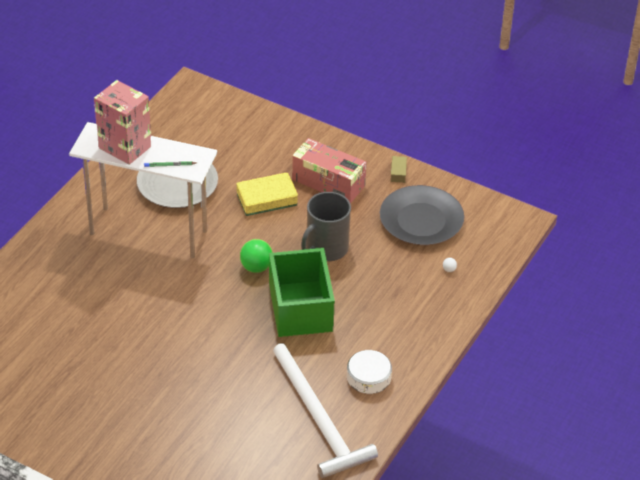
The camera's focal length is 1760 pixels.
point x=27, y=39 / the sponge seen at x=267, y=194 distance	1.77 m
depth of the can seen at x=369, y=372	3.30 m
depth of the bin seen at x=301, y=292	3.48 m
greater camera distance (point x=425, y=434, the pencil seen at x=169, y=163)	Point x=425, y=434
depth of the sponge seen at x=267, y=194	3.64 m
